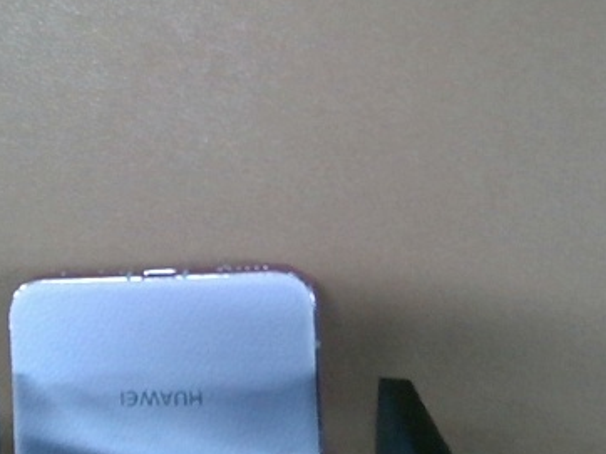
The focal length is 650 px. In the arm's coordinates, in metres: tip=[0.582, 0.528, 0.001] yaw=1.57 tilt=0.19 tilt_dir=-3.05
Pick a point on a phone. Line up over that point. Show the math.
Phone: pixel (166, 382)
Going straight down, the gripper lands at: (192, 394)
Gap right in the picture ≈ -0.005 m
Gap up in the picture ≈ 0.006 m
Picture right, in the arm's axes = (cos(yaw), sin(yaw)) = (cos(1.57), sin(1.57)) = (0.001, 1.000)
Picture up, in the arm's axes = (-sin(yaw), cos(yaw)) = (-1.000, 0.001)
Move = gap right × picture right + gap up × picture up = -0.005 × (0.001, 1.000) + 0.006 × (-1.000, 0.001) = (-0.006, -0.005) m
Target = tip + move = (0.582, 0.528) + (-0.006, -0.005) = (0.576, 0.523) m
Distance to move = √((-0.006)² + (-0.005)²) = 0.008 m
Lined up before the move (within 0.02 m)? 0.008 < 0.02, so yes
